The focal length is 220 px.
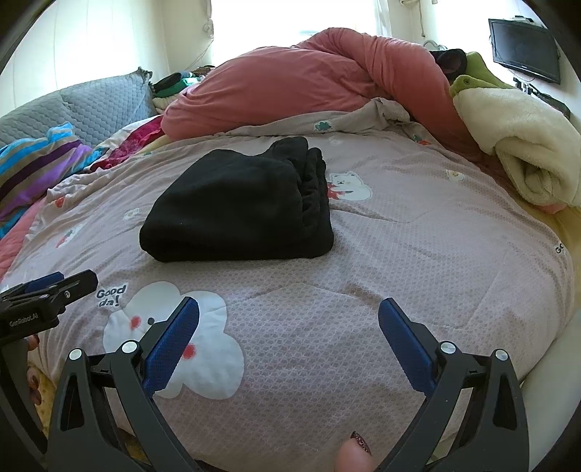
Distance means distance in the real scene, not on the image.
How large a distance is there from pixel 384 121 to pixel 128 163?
0.734 meters

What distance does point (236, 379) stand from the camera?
121 millimetres

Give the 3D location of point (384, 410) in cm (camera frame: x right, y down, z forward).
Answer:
(5.9, 10.7, 9.8)

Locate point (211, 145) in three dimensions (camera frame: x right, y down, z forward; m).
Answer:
(-0.215, -0.258, 0.554)

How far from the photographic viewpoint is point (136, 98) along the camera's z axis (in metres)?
1.211

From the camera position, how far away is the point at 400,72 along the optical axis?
15.09 inches

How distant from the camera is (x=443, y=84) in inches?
12.01

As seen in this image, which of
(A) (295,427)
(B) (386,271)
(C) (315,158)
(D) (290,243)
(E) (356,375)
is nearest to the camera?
(A) (295,427)

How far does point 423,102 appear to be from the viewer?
1.253 ft

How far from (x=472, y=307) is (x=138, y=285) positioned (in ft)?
1.045

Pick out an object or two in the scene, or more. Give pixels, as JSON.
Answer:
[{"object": "cream blanket", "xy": [519, 145]}, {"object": "dark screen", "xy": [523, 44]}]

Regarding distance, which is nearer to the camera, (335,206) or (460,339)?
(460,339)

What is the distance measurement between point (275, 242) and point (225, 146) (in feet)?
1.490

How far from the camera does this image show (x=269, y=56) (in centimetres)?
46.1

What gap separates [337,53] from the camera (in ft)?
1.677

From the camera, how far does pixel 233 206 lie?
0.690 ft

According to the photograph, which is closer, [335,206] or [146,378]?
[146,378]

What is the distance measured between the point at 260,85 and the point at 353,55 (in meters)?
0.293
